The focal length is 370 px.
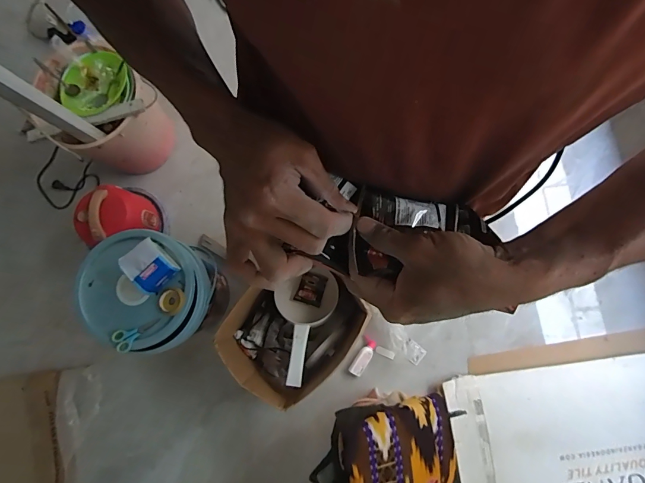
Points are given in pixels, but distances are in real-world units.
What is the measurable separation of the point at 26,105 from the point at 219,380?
95.8 cm

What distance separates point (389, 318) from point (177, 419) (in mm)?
1238

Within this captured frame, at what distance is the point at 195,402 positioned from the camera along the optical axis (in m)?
1.273

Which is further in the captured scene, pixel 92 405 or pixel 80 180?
pixel 80 180

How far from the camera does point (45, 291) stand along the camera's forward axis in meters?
1.234

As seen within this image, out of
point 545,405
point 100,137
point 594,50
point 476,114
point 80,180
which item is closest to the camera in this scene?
point 594,50

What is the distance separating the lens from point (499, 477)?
1.142m

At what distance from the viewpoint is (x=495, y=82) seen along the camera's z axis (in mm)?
208

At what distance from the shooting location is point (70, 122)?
96.9 cm

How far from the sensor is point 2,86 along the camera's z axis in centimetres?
79.4

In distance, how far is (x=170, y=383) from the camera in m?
1.273

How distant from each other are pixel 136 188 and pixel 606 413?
1.755m

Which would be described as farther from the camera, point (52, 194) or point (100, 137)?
point (52, 194)

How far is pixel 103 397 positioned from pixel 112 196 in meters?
0.662

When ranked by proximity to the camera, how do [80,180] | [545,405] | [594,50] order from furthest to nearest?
[80,180], [545,405], [594,50]

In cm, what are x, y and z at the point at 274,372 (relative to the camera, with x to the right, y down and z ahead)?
(-14.8, 40.8, 115.3)

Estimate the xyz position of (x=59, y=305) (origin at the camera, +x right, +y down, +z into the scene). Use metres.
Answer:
(-0.891, 0.219, 1.260)

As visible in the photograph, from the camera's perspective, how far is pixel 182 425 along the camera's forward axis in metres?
1.264

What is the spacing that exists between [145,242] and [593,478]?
1.484m

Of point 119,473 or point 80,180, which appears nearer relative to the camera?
point 119,473

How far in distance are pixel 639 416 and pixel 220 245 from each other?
1.469 m

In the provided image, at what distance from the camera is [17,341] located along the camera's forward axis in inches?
47.61

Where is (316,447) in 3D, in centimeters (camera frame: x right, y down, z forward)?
(-1.9, 67.5, 121.8)
